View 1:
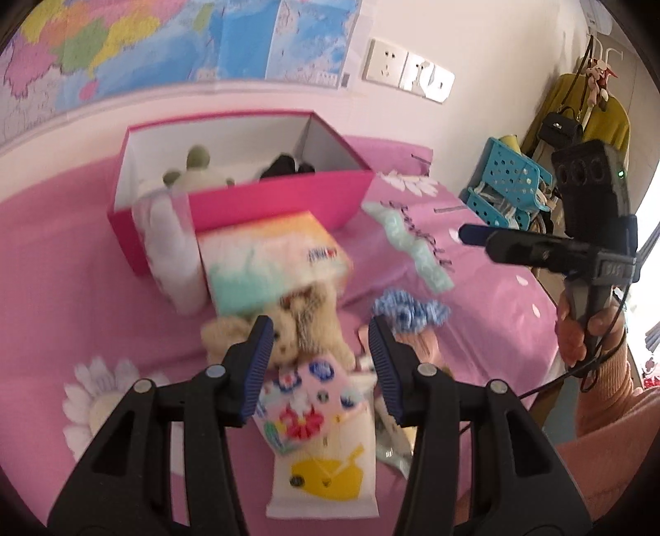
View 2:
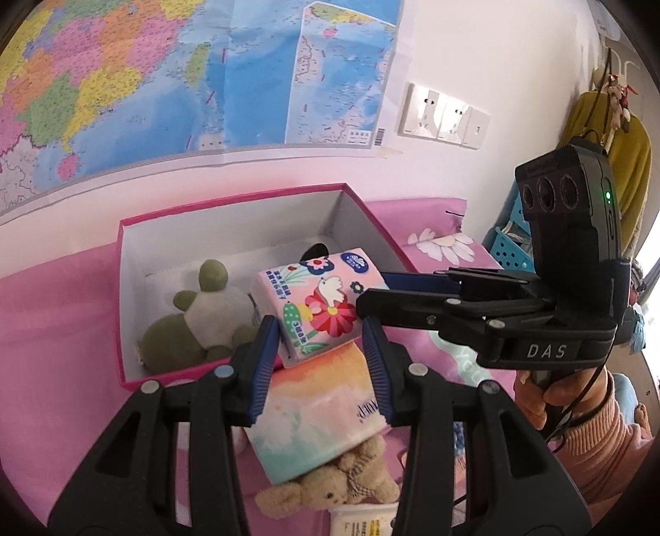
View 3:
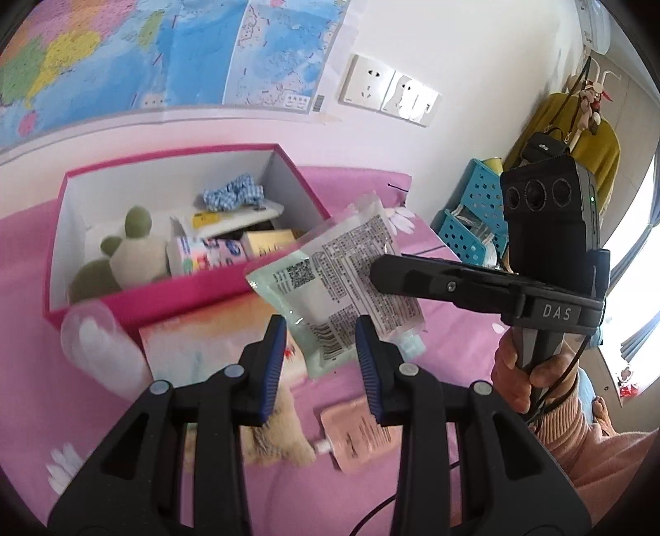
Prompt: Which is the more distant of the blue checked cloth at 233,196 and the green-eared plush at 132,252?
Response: blue checked cloth

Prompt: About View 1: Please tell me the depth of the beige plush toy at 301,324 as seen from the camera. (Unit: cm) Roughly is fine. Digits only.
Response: 19

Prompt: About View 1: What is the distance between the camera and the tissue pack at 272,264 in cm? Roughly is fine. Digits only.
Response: 20

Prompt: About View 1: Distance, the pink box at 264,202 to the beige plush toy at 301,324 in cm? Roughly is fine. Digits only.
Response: 12

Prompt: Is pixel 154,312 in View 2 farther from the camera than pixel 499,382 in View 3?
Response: yes

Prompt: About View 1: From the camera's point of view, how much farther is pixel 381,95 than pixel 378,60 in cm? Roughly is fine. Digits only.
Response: 7

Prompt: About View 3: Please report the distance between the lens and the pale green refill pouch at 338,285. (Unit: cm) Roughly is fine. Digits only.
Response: 13

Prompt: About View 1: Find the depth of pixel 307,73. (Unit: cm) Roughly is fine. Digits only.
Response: 32

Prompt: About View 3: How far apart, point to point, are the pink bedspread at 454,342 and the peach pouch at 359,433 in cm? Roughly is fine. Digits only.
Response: 20

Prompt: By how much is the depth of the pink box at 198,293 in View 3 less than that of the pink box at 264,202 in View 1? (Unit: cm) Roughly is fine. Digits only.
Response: 5

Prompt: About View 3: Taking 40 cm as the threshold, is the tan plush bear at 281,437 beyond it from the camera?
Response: no

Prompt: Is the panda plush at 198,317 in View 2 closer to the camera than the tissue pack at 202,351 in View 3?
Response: no

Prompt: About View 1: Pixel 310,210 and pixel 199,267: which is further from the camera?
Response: pixel 310,210

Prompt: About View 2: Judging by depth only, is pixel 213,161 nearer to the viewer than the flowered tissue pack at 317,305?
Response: no

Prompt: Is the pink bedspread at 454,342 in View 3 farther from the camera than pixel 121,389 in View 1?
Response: yes

